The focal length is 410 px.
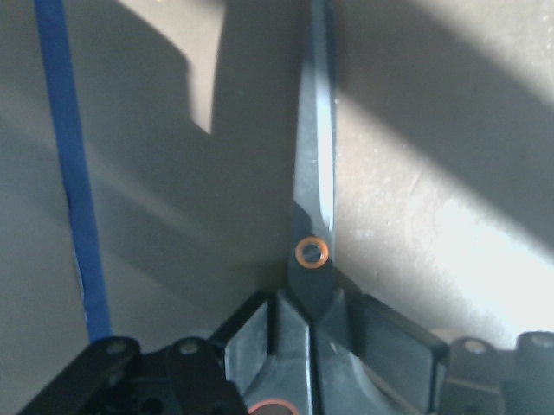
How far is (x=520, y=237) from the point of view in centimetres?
13.2

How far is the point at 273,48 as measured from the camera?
126 millimetres

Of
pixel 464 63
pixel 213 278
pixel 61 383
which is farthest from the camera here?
pixel 213 278

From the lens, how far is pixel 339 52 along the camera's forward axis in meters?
0.12

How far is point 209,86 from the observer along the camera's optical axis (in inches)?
5.13

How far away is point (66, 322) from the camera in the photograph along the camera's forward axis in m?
0.15

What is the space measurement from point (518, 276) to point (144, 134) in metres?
0.13

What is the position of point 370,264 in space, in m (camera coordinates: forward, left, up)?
(0.138, -0.029, -0.020)

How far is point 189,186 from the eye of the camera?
138mm

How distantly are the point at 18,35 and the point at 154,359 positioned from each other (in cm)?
11.3

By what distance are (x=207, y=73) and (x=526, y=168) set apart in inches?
4.16

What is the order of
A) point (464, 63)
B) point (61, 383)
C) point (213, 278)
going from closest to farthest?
1. point (61, 383)
2. point (464, 63)
3. point (213, 278)

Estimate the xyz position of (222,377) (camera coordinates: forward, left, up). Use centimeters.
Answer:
(8.7, 1.3, -3.7)

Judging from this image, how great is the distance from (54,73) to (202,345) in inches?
4.02

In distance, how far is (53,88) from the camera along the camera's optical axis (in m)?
0.14

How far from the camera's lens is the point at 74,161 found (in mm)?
139

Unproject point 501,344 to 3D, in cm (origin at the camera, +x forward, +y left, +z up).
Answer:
(14.0, -7.5, -4.8)

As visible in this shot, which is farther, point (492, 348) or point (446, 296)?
point (446, 296)

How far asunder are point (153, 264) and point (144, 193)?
26 millimetres

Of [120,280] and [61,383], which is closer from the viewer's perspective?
[61,383]

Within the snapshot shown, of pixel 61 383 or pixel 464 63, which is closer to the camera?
pixel 61 383

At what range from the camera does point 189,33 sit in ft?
0.42

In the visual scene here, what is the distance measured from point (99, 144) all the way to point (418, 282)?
118mm
